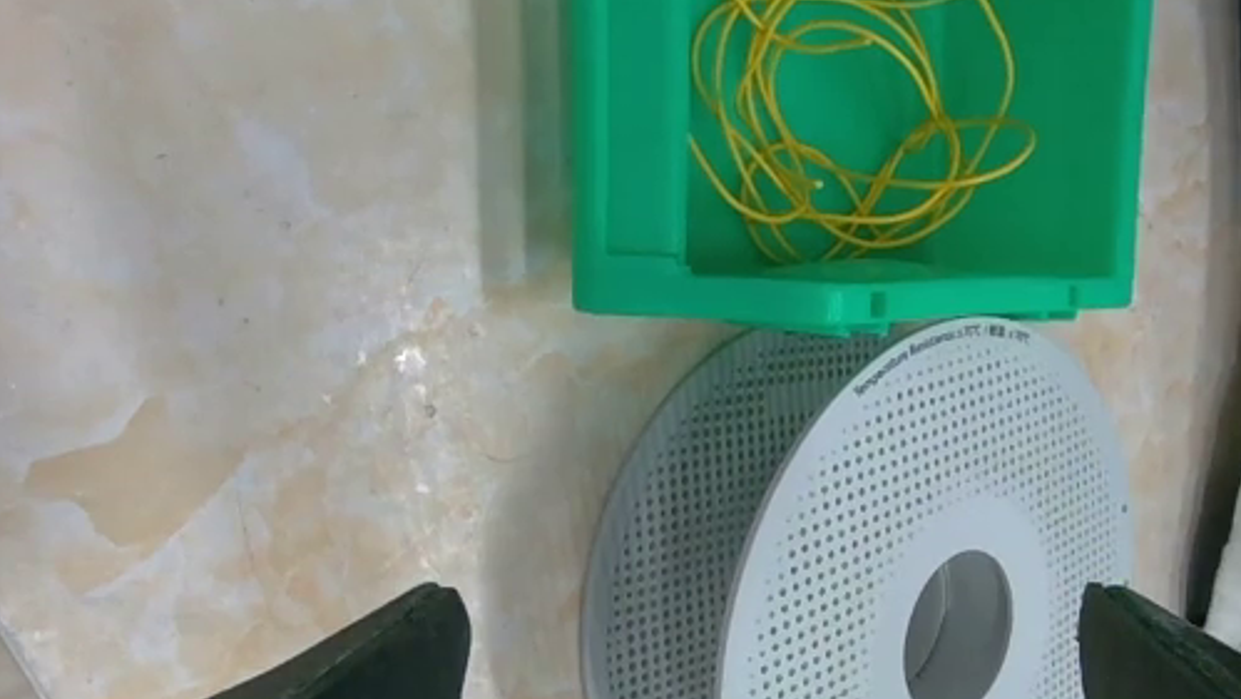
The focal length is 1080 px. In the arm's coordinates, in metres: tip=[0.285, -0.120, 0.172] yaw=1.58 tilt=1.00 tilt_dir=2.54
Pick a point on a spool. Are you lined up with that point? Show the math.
Spool: pixel (864, 531)
Where the gripper would land if lowered vertically: (345, 481)
Gap right in the image ≈ 0.118 m
Gap up in the image ≈ -0.017 m
Image right, in the arm's axes = (cos(yaw), sin(yaw)) = (cos(1.58), sin(1.58)) = (-0.009, 1.000)
Image up, in the arm's axes = (-sin(yaw), cos(yaw)) = (-1.000, -0.009)
Move = gap right * image right + gap up * image up = 0.118 * (-0.009, 1.000) + (-0.017) * (-1.000, -0.009) = (0.016, 0.118) m
New position = tip + move = (0.285, -0.120) + (0.016, 0.118) = (0.301, -0.002) m
Distance to move = sqrt(0.016^2 + 0.118^2) = 0.119 m
Lined up (within 0.02 m)? 0.119 >= 0.02, so no
